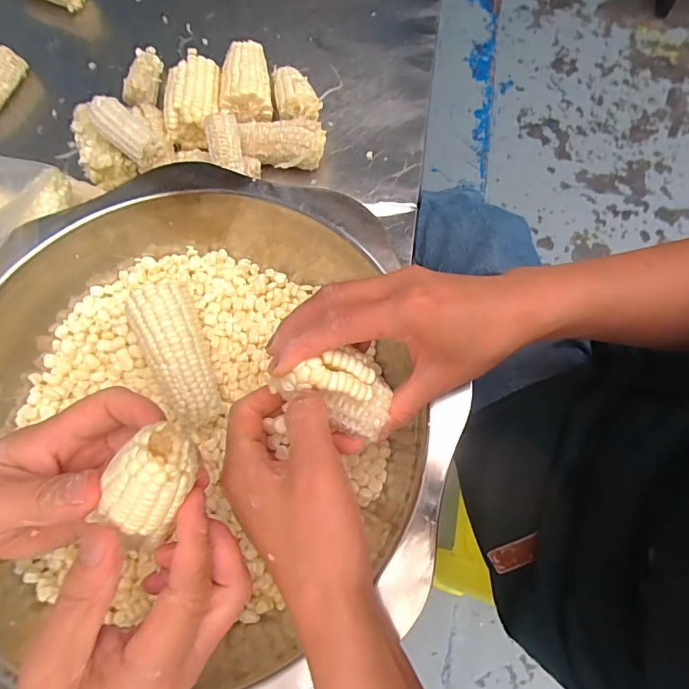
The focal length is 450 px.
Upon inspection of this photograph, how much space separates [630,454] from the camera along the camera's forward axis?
34.2 cm

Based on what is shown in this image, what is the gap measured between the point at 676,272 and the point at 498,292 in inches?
4.79

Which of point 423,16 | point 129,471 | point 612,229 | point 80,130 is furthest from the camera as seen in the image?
point 612,229

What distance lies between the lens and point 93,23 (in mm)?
589

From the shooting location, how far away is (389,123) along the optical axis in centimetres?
49.8

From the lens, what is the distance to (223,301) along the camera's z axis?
0.404m

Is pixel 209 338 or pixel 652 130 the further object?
pixel 652 130

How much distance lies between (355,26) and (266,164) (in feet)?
0.721

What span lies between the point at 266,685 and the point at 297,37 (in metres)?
0.626

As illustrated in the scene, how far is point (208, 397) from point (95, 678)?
190 millimetres

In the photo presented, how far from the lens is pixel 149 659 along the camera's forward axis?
0.613ft

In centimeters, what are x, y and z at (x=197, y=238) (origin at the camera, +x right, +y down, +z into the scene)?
(-13.3, -9.5, 40.7)

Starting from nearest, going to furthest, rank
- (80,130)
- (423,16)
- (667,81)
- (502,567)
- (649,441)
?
(649,441) → (502,567) → (80,130) → (423,16) → (667,81)

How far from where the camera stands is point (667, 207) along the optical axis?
3.828 ft

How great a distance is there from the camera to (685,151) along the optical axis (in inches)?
48.20

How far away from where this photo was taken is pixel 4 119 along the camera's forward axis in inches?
20.65

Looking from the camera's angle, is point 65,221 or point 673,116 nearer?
point 65,221

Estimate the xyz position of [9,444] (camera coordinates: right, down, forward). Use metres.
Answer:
(-0.164, 0.049, 0.221)

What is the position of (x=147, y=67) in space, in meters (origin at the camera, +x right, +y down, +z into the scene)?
(-0.223, -0.313, 0.508)

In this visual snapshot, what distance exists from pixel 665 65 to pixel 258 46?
1395 millimetres

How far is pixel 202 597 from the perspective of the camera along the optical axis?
0.654ft

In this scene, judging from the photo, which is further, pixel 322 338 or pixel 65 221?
pixel 65 221

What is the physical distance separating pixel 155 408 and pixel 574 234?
1197 mm
